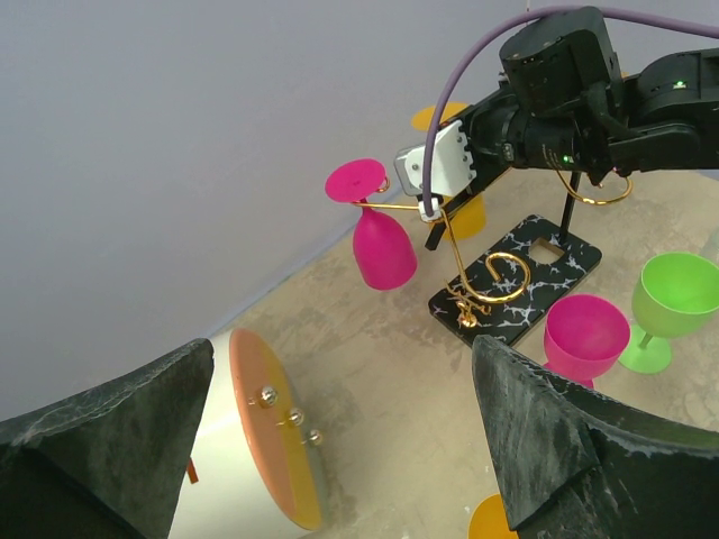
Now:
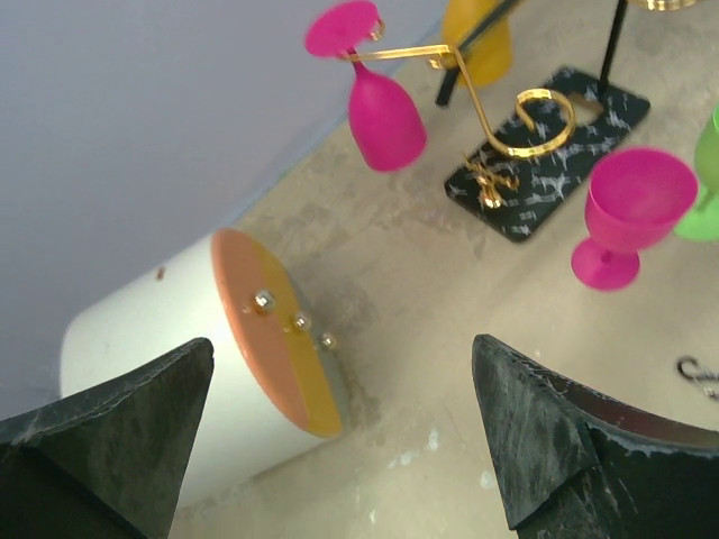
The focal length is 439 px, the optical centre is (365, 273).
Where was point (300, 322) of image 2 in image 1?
[294, 417]
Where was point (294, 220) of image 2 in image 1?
[293, 321]
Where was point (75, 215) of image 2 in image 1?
[101, 299]
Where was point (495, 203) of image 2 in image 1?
[471, 324]
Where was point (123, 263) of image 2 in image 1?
[130, 345]
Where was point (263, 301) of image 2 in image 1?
[267, 396]
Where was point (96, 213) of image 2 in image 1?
[118, 299]
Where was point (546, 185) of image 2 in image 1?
[515, 312]
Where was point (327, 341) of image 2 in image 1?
[314, 437]
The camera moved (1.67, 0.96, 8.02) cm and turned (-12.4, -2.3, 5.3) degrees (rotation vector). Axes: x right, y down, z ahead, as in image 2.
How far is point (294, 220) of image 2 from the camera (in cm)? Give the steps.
Match in image 1: (293, 321)
Lens distortion: small
Without the rotation = (293, 321) rotated by (12.4, 2.3, -5.3) degrees = (311, 231)
Disparity in x = 311 - 294 = 17 px
Pixels from centre = 311 - 365 = -54 px
Depth = (focal length * move right - pixels from centre * move ahead) / disparity = (439 * 1.67 - (-54) * 8.02) / 17 = (733.13 - (-433.08)) / 17 = 1166.21 / 17 = 68.6 cm
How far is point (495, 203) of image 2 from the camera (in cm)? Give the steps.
Match in image 1: (471, 324)
Lens distortion: small
Without the rotation = (471, 324) rotated by (12.4, 2.3, -5.3) degrees = (490, 218)
Disparity in y = 218 - 203 = 15 px
Pixels from centre = 218 - 273 = -55 px
Depth = (focal length * move down - pixels from centre * move ahead) / disparity = (439 * 0.96 - (-55) * 8.02) / 15 = (421.44 - (-441.1)) / 15 = 862.54 / 15 = 57.5 cm
